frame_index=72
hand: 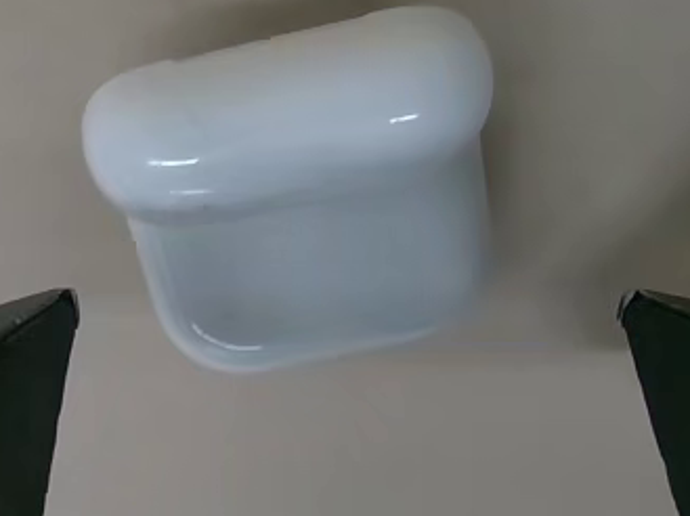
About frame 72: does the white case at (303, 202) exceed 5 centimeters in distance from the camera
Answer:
yes
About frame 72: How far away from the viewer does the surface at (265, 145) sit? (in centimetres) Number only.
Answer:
8.9
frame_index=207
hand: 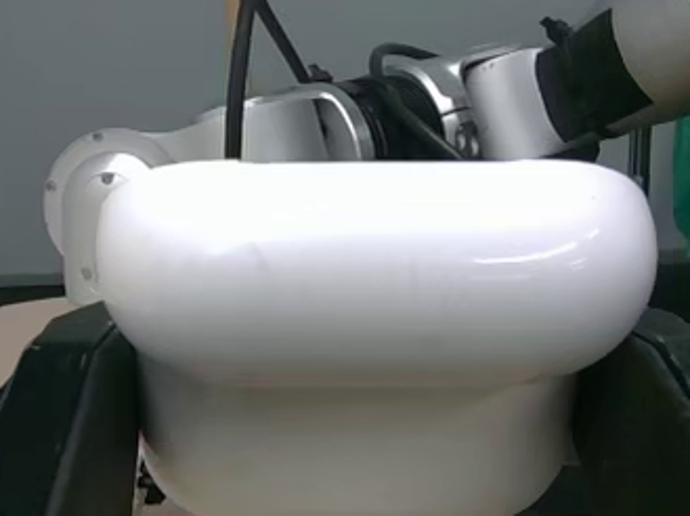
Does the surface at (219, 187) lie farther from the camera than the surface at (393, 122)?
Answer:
no
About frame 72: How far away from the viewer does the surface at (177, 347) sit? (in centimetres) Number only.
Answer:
11.5
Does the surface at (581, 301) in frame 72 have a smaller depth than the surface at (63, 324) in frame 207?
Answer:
no
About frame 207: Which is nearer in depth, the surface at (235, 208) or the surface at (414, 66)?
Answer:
surface at (235, 208)
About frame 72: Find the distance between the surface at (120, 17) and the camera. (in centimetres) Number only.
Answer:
10.5
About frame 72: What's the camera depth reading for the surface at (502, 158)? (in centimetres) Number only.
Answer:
11.6
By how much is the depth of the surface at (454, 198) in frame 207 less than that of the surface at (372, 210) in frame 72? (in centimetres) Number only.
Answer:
2.6
